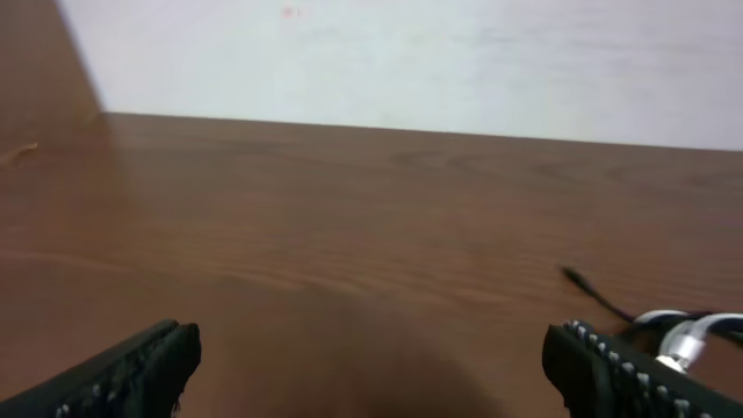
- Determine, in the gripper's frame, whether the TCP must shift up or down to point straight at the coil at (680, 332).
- down
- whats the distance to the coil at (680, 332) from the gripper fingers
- 292 mm
